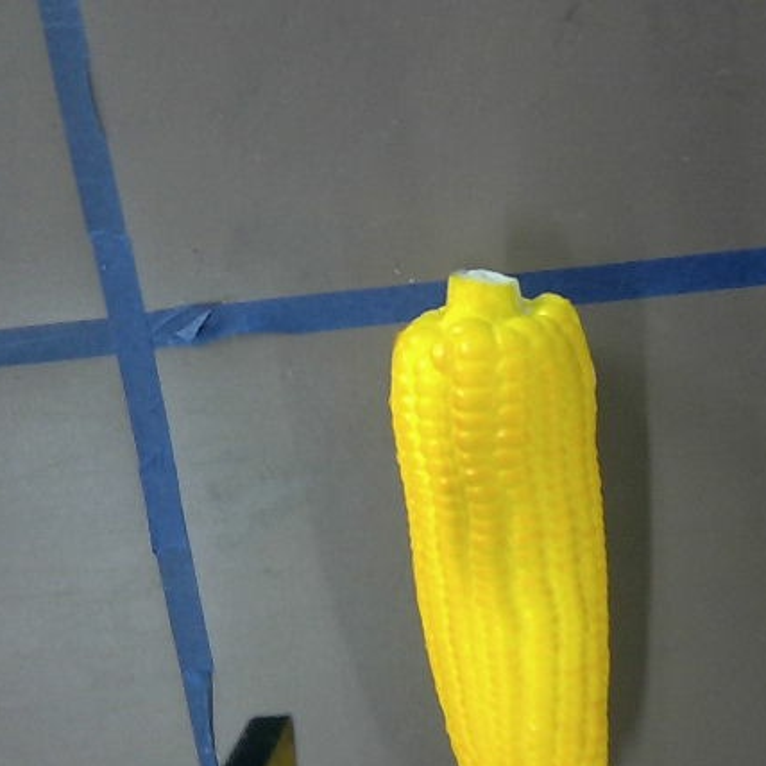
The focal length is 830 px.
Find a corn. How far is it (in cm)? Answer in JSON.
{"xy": [491, 374], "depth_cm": 17.9}
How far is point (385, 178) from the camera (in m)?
0.212
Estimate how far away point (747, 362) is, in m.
0.226
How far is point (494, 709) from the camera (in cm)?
20.2
